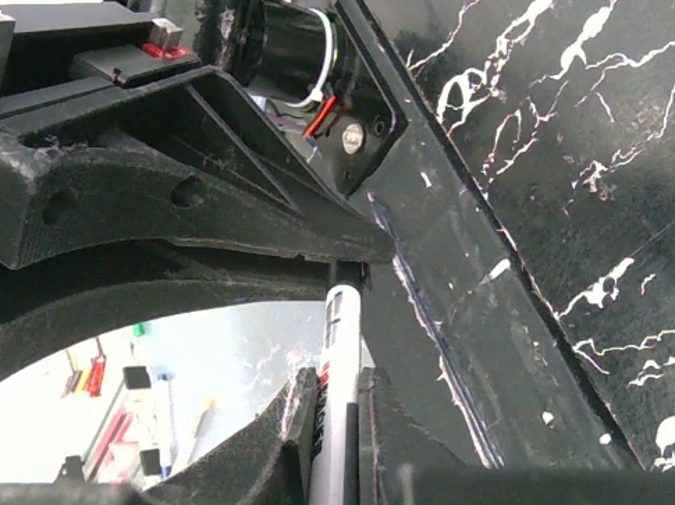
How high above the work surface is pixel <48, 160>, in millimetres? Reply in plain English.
Pixel <48, 160> is 220 mm above the work surface.
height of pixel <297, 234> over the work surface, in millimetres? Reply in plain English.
Relative to the work surface, the height of pixel <297, 234> is 153 mm.
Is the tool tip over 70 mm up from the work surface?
yep
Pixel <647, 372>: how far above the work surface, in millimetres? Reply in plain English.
Relative to the work surface, the height of pixel <647, 372> is 0 mm.
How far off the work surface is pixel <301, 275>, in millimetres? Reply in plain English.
Relative to the work surface, the height of pixel <301, 275> is 144 mm.
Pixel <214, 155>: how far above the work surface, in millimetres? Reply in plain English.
Relative to the work surface, the height of pixel <214, 155> is 170 mm.
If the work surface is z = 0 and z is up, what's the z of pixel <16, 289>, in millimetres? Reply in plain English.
Relative to the work surface, the height of pixel <16, 289> is 221 mm.
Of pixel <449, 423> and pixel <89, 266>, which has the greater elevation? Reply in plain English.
Of pixel <449, 423> and pixel <89, 266>, pixel <89, 266> is higher.
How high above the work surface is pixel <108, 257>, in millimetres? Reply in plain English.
Pixel <108, 257> is 200 mm above the work surface.
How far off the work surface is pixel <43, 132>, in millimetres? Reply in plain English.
Measured up from the work surface, pixel <43, 132> is at 219 mm.
